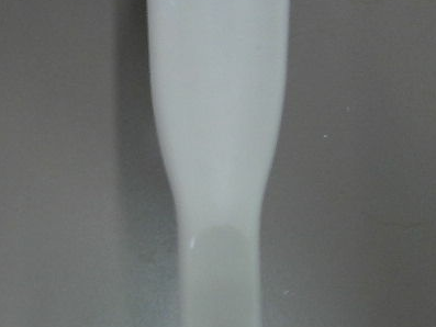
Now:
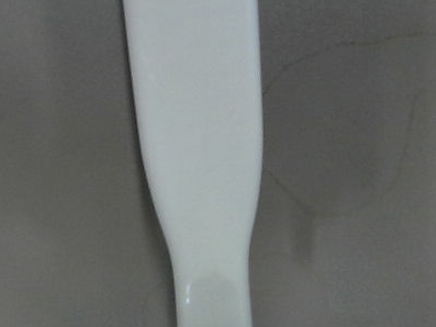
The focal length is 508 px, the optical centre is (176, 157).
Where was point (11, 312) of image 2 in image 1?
[102, 70]
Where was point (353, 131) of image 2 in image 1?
out of view
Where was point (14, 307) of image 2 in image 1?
[105, 66]
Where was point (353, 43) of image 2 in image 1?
out of view
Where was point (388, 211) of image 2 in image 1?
[412, 4]
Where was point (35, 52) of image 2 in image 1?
out of view
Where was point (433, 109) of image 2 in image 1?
out of view
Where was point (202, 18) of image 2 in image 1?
out of view
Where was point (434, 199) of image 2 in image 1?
out of view
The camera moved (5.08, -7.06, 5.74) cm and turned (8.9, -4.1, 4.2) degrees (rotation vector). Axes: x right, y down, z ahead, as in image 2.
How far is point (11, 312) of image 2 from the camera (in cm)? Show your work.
Same point in image 1: (102, 70)
Lens distortion: small
Without the rotation = (102, 70) rotated by (-8.9, 4.1, -4.2) degrees = (136, 154)
Parallax in y = 154 - 312 = -158 px
Pixels from centre = 154 - 157 = -3 px
Depth = (focal length × move down - pixels from centre × move ahead) / parallax = (508 × (-7.06) - (-3) × 5.74) / (-158) = (-3586.48 - (-17.22)) / (-158) = -3569.26 / (-158) = 22.6 cm
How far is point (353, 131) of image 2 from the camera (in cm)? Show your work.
Same point in image 1: out of view, so can't triangulate
Depth by eye ≈ 20.4 cm
